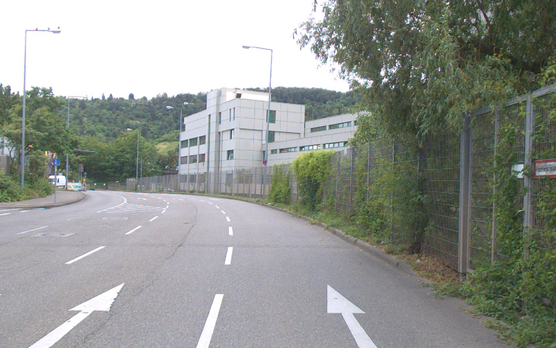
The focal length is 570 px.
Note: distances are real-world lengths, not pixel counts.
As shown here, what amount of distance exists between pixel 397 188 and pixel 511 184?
468cm

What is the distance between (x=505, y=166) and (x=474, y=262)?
78.5 inches

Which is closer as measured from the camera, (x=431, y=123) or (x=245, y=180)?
(x=431, y=123)

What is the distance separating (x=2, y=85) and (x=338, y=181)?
56.6 meters

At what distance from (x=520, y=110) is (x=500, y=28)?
3.13 m

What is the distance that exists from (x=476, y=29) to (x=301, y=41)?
10.1 ft

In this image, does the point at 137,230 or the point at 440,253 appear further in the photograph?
the point at 137,230

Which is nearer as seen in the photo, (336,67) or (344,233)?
(336,67)

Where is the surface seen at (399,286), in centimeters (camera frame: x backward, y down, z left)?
(-870, 164, -187)

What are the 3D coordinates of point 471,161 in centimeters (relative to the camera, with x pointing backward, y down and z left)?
(-911, -20, -310)

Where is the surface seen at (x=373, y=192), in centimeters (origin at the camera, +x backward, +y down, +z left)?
(-1537, 48, -258)

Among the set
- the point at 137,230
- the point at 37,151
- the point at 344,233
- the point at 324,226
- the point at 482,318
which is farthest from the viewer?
the point at 37,151

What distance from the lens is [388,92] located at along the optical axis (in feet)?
37.4

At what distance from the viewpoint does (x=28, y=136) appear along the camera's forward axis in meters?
41.1

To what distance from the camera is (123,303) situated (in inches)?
282

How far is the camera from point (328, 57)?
37.4 ft

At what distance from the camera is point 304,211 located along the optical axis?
85.8 feet

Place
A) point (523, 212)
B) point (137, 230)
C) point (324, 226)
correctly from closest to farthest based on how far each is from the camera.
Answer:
point (523, 212) < point (137, 230) < point (324, 226)

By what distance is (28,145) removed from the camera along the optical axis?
41476 millimetres

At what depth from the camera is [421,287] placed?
8.56 metres

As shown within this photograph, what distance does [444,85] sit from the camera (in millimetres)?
9024

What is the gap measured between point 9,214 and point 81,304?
71.8 ft

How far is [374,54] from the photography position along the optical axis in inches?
402
